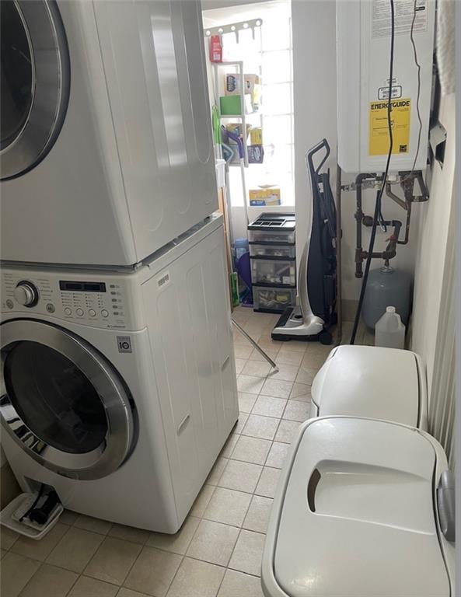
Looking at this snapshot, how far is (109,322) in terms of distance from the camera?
1.25 meters

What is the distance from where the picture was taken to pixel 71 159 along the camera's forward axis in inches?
43.2

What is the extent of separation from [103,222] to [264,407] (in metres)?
1.39

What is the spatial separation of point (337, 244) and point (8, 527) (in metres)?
2.02

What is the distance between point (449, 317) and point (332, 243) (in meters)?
1.63

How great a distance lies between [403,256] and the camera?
2680 millimetres

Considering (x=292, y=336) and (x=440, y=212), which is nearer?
(x=440, y=212)

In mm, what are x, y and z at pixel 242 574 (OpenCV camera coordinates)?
(40, 889, 1443)

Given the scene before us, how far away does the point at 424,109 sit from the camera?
1397 mm

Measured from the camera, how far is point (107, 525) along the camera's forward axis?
1.66 m

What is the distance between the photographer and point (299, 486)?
96cm

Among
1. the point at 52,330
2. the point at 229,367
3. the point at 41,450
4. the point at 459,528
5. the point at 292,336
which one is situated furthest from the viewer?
the point at 292,336

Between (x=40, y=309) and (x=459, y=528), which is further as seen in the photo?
(x=40, y=309)

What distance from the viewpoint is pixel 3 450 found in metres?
1.69

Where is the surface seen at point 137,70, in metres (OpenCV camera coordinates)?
(-0.24, -0.59, 1.15)

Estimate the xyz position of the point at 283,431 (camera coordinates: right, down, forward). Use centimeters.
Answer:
(24, 61, 205)

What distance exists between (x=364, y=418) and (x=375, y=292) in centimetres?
153

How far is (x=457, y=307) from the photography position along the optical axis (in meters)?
0.45

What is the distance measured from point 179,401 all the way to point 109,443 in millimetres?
252

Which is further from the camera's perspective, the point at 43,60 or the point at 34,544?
the point at 34,544

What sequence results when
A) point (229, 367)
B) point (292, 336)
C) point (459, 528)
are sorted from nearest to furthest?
point (459, 528) < point (229, 367) < point (292, 336)

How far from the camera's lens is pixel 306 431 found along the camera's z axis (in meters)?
1.11

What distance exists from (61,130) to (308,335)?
1.98 metres
